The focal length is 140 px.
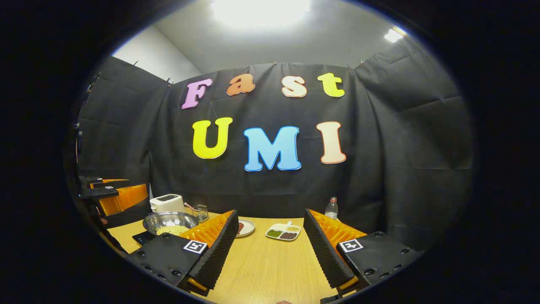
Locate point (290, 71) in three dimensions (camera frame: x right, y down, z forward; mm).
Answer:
(161, -802, 948)

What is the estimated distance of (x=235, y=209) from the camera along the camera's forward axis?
85.4 centimetres

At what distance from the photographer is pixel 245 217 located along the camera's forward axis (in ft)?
2.627

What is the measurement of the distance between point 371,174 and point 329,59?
2399 mm

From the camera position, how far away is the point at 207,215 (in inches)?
28.59

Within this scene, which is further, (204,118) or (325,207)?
(204,118)

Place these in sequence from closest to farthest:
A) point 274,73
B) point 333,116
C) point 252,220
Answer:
1. point 252,220
2. point 333,116
3. point 274,73

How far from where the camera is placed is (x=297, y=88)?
0.907 meters

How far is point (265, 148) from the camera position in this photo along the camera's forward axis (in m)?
0.869

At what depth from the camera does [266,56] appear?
6.056 ft

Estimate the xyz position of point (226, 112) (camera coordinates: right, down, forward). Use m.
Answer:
(-0.331, -0.364, 0.931)

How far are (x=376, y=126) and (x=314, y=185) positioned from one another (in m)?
0.646

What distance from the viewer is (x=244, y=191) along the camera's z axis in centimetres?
86.2

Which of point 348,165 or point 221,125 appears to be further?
point 221,125

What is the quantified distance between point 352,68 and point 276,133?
1.057 metres

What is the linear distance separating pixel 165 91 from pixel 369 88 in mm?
1977

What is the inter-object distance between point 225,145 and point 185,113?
534 millimetres

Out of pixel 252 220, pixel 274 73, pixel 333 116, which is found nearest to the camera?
pixel 252 220

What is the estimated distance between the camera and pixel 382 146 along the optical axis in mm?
673

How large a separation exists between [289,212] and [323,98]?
94.4cm

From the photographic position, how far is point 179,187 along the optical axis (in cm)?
87.4

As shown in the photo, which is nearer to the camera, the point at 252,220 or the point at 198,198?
the point at 252,220

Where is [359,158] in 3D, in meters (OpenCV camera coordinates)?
(0.591, 0.030, 0.774)
